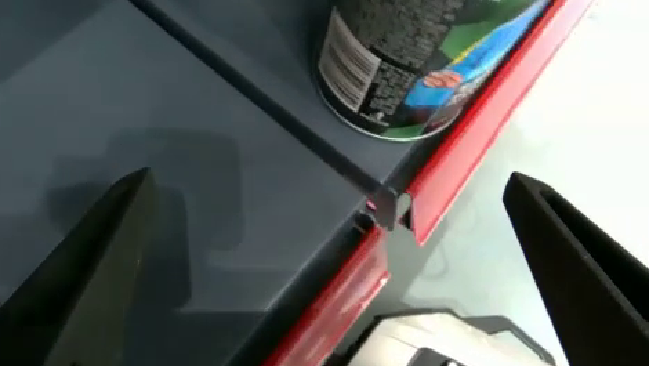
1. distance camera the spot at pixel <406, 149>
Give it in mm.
184 millimeters
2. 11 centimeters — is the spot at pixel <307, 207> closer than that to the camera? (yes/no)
No
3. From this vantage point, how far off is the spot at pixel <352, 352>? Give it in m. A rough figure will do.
0.89 meters
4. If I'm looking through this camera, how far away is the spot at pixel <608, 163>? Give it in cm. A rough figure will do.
134 centimeters
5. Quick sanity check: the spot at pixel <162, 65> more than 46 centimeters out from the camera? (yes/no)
No
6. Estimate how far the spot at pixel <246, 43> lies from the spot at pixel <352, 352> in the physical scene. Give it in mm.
802 millimeters
